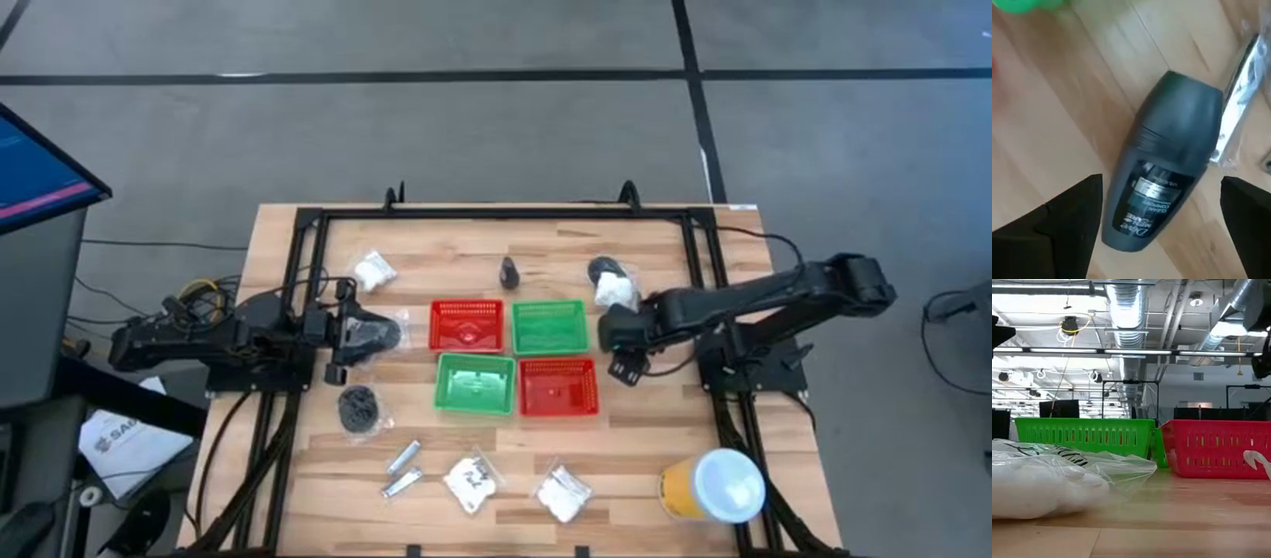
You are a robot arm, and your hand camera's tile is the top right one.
**Give me the range from the camera to the thin silver tube at 1236,92. Measure in cm. Round it.**
Approximately 15cm.

**Give the lateral move that would center the gripper on the thin silver tube at 1236,92. Measure in cm. Round it.**
5cm right.

